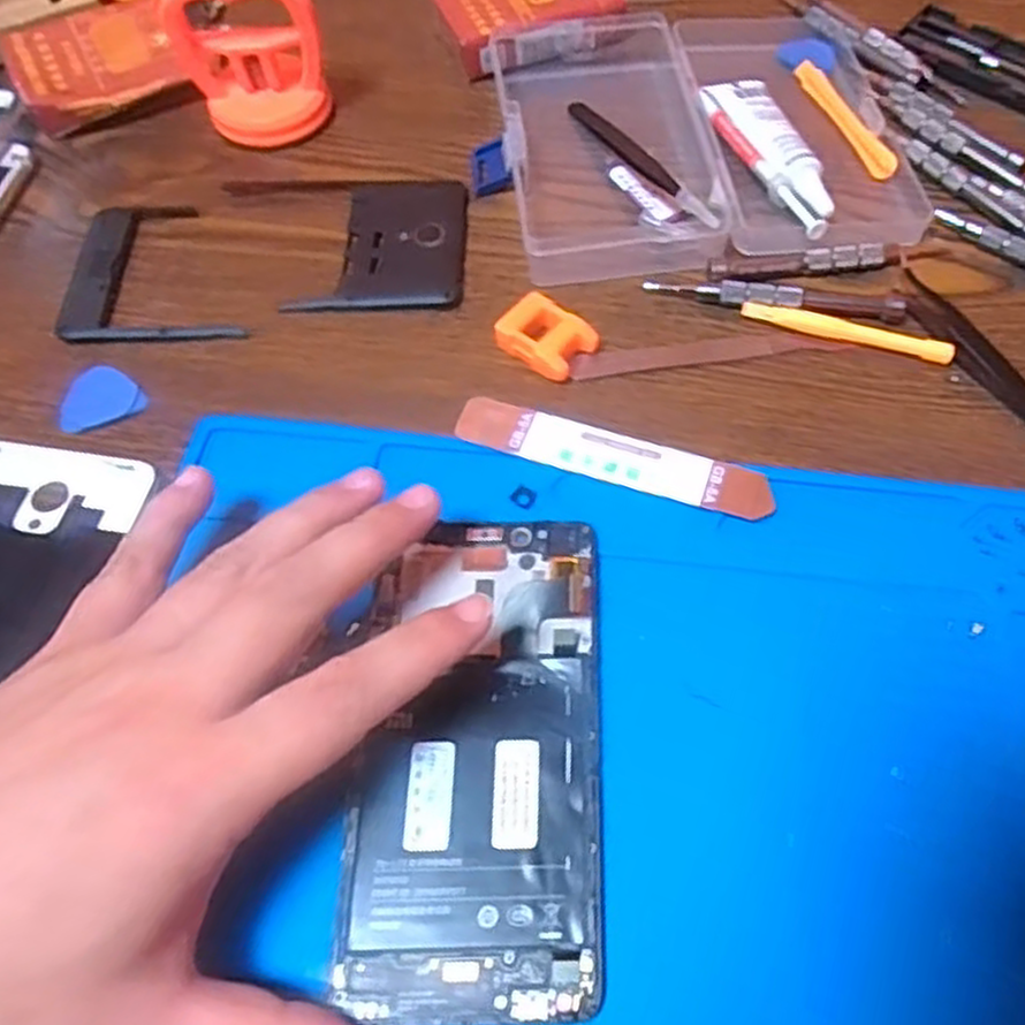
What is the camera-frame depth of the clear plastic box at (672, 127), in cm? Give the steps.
Opposite edges: (521, 234), (925, 191)
Real size across the view ≈ 18.6 cm
Size in the image = √((925 - 521)² + (234 - 191)²) = 406 px
Focal length ≈ 860 px
Depth = focal length · real size / size in the image = 860 · 18.6 / 406 = 39.4 cm
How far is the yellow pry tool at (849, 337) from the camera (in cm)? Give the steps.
Opposite edges: (741, 307), (955, 357)
Real size across the view ≈ 8.8 cm
Size in the image = √((955 - 741)² + (357 - 307)²) = 220 px
Depth = focal length · real size / size in the image = 860 · 8.8 / 220 = 34.4 cm
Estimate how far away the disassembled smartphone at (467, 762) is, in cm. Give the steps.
Opposite edges: (467, 524), (464, 1024)
Real size across the view ≈ 15.2 cm
Size in the image = √((467 - 464)² + (1024 - 524)²) = 500 px
Depth = focal length · real size / size in the image = 860 · 15.2 / 500 = 26.1 cm
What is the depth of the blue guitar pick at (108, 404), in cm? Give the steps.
Opposite edges: (61, 400), (148, 400)
Real size across the view ≈ 3.3 cm
Size in the image = 148 - 61 = 87 px
Depth = focal length · real size / size in the image = 860 · 3.3 / 87 = 32.6 cm
